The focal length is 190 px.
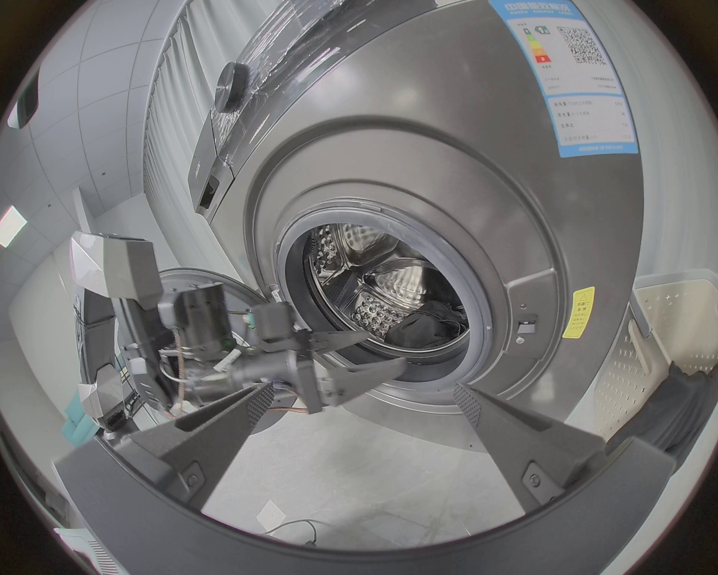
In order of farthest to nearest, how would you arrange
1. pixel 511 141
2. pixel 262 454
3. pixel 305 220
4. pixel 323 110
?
pixel 262 454, pixel 305 220, pixel 323 110, pixel 511 141

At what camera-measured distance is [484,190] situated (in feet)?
0.360

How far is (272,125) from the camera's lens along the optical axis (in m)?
0.146

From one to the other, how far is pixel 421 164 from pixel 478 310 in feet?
0.443

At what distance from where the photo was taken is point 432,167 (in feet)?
0.393

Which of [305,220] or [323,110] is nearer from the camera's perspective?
[323,110]

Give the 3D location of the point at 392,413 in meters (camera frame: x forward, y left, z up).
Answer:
(0.423, -0.081, -0.312)

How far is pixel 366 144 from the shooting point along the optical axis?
0.131 m

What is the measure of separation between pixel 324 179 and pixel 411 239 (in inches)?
3.95

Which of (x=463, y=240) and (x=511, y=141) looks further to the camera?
(x=463, y=240)

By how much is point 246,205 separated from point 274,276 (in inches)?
5.40

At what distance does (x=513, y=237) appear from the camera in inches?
4.59

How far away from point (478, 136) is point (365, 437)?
73.4cm

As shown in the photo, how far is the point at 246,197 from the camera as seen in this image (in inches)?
9.07

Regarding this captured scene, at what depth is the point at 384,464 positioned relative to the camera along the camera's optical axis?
0.435m

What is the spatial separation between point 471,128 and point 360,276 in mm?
569

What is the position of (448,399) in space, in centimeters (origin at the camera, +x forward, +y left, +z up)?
(27.4, -14.5, -18.5)

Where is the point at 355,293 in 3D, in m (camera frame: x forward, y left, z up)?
(0.635, 0.014, -0.024)

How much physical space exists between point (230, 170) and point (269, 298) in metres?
0.253

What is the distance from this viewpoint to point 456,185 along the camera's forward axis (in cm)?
11.9

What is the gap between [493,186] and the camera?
0.104 m

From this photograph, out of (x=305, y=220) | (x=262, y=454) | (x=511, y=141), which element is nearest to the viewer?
(x=511, y=141)

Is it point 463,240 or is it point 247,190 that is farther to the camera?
point 247,190
